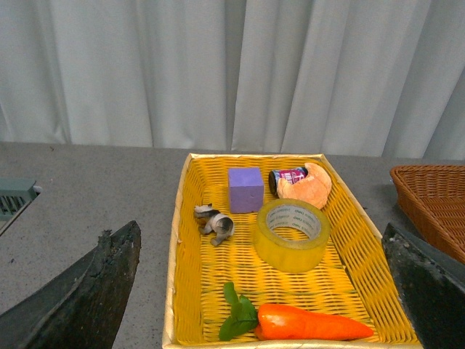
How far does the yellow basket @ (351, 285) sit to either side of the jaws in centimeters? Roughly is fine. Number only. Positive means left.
-16
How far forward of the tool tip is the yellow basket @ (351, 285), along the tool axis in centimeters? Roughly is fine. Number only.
19
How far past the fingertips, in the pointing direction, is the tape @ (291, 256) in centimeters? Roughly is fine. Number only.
21
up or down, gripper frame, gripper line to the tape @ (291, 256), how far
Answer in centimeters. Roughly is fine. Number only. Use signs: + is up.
-22
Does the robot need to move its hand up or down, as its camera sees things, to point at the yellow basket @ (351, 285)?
down
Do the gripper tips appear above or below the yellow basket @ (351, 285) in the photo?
above
